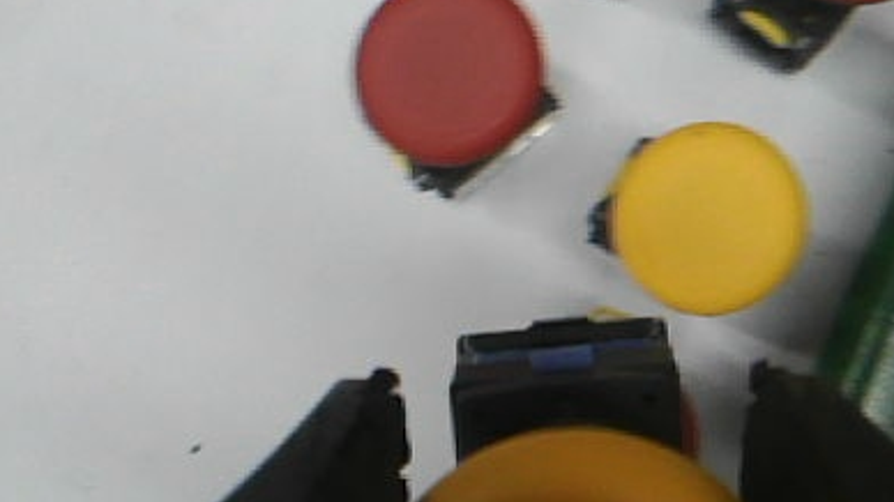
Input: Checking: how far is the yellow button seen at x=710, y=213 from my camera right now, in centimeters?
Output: ~22.3 centimeters
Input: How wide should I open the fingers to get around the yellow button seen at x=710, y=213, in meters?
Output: ~0.038 meters
